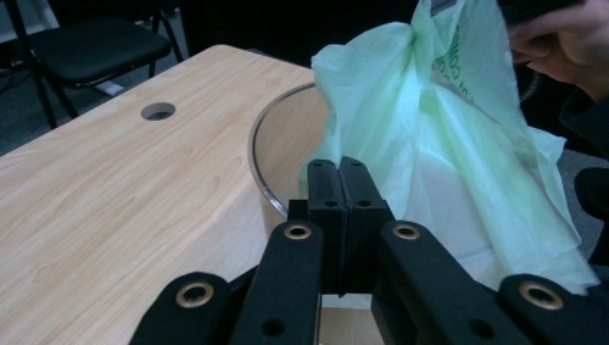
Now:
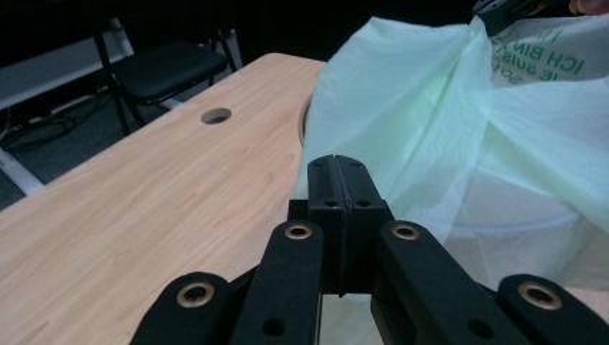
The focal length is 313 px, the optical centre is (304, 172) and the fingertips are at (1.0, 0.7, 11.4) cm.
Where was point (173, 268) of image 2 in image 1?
[108, 282]
